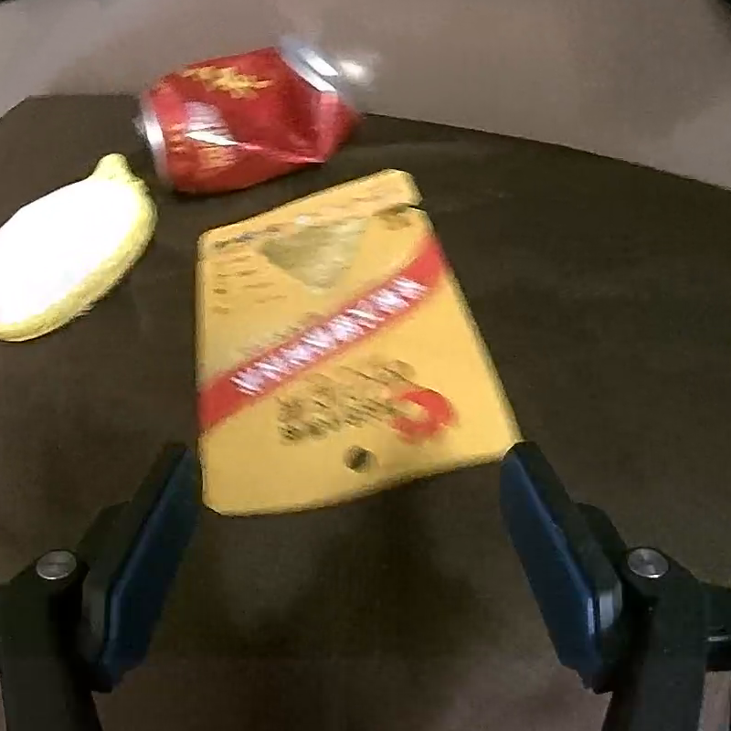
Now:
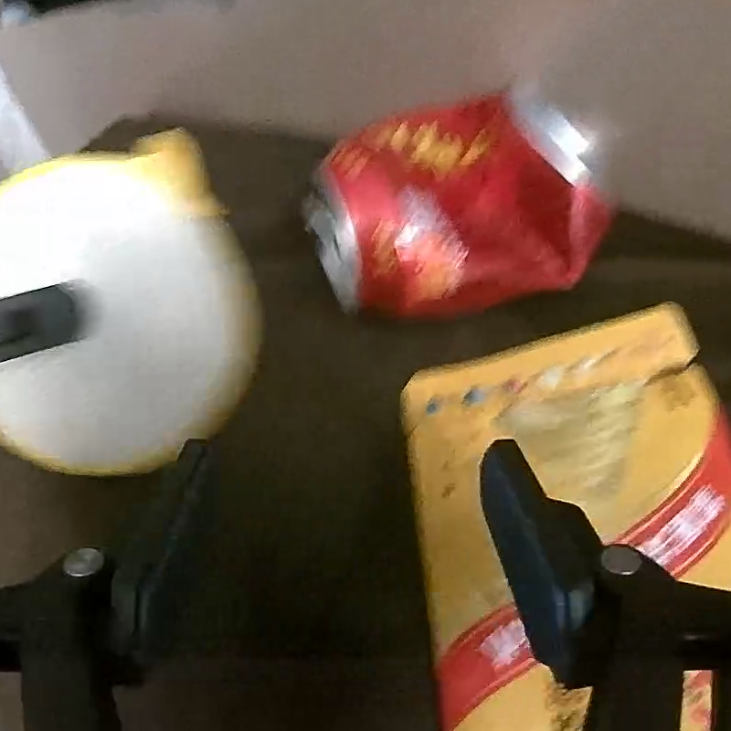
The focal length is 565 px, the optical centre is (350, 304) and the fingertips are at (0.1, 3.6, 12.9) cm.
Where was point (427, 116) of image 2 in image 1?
[228, 62]
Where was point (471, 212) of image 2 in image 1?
[248, 118]
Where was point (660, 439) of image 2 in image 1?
[377, 250]
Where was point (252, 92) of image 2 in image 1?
[118, 64]
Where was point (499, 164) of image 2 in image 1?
[273, 86]
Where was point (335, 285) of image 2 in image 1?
[159, 179]
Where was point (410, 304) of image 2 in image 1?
[205, 184]
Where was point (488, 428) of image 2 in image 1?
[253, 255]
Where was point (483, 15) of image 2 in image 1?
out of view
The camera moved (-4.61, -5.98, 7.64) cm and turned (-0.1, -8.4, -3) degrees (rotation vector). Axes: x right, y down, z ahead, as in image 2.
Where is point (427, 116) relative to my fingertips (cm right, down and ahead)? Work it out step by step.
Match in image 1: (228, 62)
Lens distortion: too large to triangulate
Estimated depth ≈ 19.9 cm
Right of the camera ≈ 2.9 cm
Down from the camera ≈ -7.0 cm
From the fingertips = (right, down, depth) - fingertips = (2.9, -7.0, 19.9) - (0.1, 3.6, 12.9) = (2.8, -10.6, 7.0) cm
Between the fingers? no
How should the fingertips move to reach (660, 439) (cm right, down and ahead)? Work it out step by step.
Match in image 1: (377, 250)
Lens distortion: too large to triangulate
Estimated depth ≈ 14.3 cm
Right of the camera ≈ 9.0 cm
Down from the camera ≈ 3.9 cm
From the fingertips = (right, down, depth) - fingertips = (9.0, 3.9, 14.3) - (0.1, 3.6, 12.9) = (8.9, 0.3, 1.4) cm
Between the fingers? no
